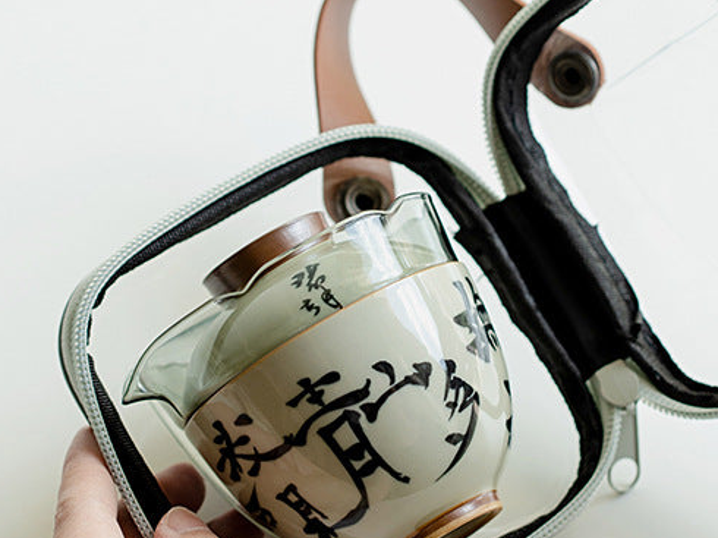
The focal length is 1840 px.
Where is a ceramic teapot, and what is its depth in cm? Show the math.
Location: (343, 387)
Edges: (229, 258), (472, 531)
Size in pixels = √((472 − 229)² + (531 − 258)²) = 365 px
Actual size ≈ 8.7 cm
Depth = focal length × actual size ÷ size in pixels = 1840 × 8.7 ÷ 365 = 43.9 cm
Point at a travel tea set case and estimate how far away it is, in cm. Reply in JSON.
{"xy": [580, 244], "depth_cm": 49.8}
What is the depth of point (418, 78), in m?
0.576
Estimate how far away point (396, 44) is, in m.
0.580
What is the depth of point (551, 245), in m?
0.498
